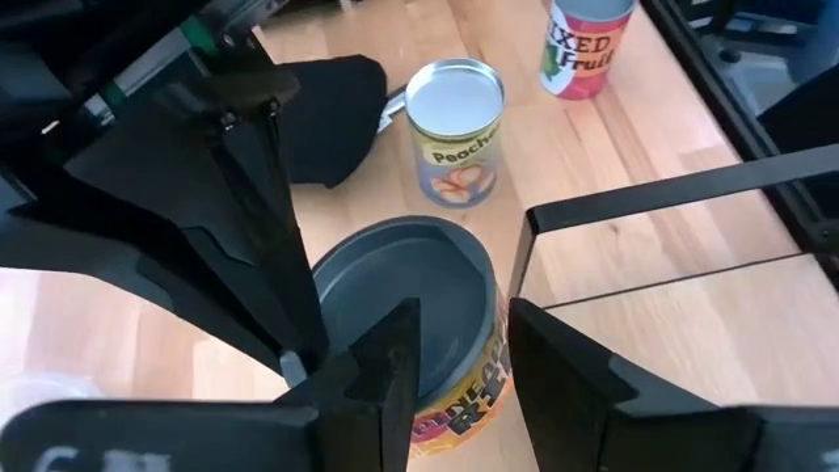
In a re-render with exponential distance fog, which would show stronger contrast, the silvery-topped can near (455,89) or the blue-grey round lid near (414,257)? the blue-grey round lid
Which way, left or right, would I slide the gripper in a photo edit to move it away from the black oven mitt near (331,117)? right
